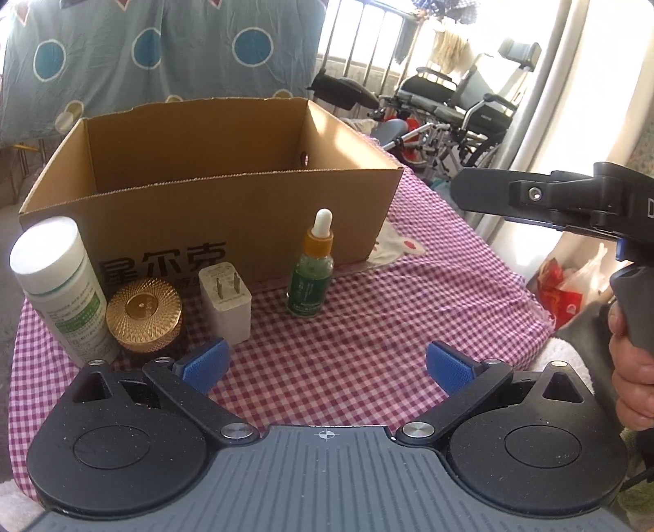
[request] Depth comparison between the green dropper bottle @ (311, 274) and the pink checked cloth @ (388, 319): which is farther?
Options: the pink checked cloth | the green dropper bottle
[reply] the pink checked cloth
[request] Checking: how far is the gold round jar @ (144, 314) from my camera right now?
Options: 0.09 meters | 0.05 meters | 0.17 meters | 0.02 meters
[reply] 0.17 meters
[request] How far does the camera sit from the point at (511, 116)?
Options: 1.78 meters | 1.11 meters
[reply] 1.11 meters
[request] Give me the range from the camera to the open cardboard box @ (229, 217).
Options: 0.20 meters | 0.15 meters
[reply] 0.20 meters
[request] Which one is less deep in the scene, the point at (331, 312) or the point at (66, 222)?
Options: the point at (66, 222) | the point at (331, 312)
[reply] the point at (66, 222)
